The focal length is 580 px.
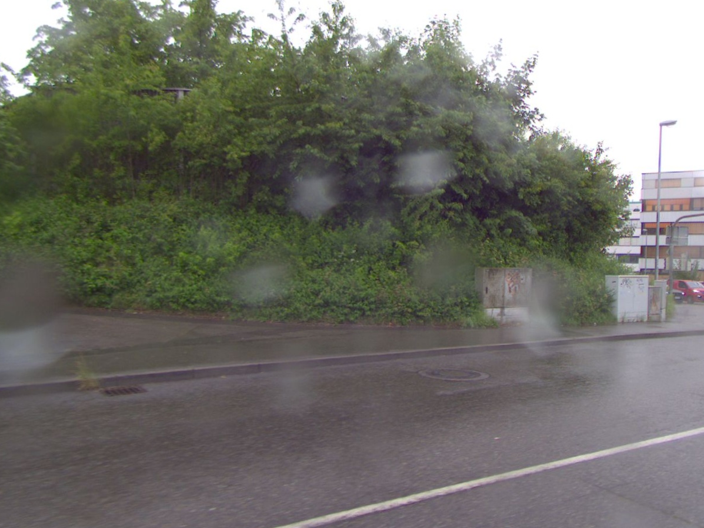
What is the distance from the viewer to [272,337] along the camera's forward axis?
47.6 feet

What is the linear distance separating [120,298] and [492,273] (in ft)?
32.4

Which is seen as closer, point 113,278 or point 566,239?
point 113,278

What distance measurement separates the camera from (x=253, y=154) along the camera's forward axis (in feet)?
58.0

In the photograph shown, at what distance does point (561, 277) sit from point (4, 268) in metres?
16.0

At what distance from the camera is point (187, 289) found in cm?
1418

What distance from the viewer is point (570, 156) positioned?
22.0 m

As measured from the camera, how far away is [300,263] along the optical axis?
1512 cm

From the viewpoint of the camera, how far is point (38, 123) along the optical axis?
1915cm

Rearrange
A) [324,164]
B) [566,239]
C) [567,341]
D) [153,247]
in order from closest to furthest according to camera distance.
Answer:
1. [567,341]
2. [153,247]
3. [324,164]
4. [566,239]

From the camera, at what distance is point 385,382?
1473cm

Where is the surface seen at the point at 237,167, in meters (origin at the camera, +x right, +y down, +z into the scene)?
(-3.20, -2.60, 16.54)

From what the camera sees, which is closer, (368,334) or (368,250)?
(368,334)

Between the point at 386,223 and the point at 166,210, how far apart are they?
19.7ft

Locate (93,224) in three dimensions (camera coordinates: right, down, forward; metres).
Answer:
(-6.96, -1.02, 16.09)

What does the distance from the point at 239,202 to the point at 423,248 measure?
220 inches

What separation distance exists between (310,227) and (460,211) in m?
4.90

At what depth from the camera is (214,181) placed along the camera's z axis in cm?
1833

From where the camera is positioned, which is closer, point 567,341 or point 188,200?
point 567,341

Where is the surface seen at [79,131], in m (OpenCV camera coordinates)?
(-7.64, -3.57, 16.79)

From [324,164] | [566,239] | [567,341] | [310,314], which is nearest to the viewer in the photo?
[567,341]

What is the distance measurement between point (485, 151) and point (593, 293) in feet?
18.8

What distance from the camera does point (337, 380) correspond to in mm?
14470
